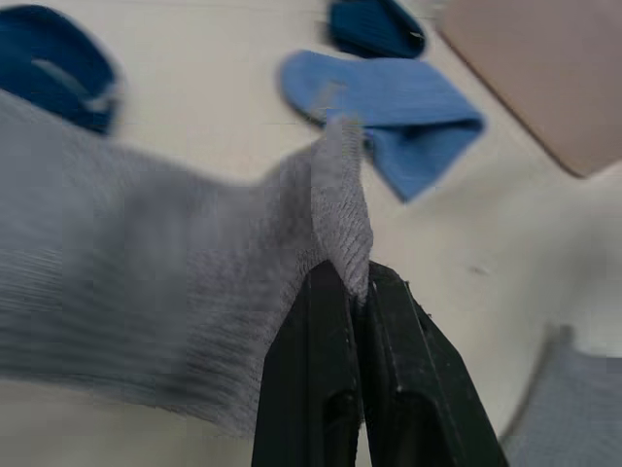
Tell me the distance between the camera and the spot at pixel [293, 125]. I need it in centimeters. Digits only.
21.3
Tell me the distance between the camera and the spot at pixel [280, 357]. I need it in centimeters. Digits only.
6.4
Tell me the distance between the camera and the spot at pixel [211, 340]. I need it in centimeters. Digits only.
10.7
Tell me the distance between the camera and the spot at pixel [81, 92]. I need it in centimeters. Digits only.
15.7
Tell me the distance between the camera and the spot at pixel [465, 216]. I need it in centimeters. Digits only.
23.0
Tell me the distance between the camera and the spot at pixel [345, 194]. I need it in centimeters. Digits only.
9.1
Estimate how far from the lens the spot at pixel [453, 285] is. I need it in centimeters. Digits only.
19.5
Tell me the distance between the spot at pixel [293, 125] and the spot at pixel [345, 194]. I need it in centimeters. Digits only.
13.3
